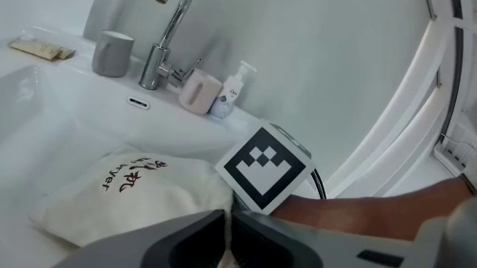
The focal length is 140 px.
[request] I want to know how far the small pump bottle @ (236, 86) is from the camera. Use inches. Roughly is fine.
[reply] 14 inches.
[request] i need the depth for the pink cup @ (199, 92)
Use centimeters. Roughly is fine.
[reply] 32 centimeters.
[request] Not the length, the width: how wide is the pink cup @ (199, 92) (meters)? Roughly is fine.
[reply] 0.08 meters.
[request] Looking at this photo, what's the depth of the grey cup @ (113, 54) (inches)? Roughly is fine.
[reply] 9 inches.
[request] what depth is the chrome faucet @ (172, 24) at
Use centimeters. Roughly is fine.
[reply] 25 centimeters.
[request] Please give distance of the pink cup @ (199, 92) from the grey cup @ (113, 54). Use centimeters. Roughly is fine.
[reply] 21 centimeters.
